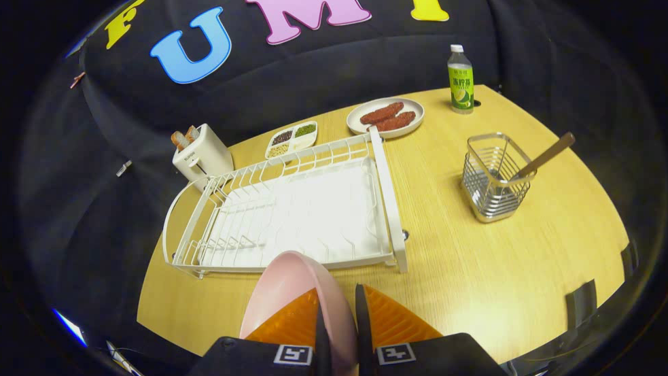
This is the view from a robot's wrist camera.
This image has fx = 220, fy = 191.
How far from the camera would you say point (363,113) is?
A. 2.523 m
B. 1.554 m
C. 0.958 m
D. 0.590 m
D.
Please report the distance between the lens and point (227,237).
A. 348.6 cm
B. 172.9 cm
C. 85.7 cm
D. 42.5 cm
D.
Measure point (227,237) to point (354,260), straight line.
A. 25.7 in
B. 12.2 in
B.
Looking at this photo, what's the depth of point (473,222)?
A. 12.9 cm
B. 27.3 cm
B.
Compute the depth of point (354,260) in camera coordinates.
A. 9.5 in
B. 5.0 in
A.
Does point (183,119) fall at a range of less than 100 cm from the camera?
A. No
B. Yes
B.
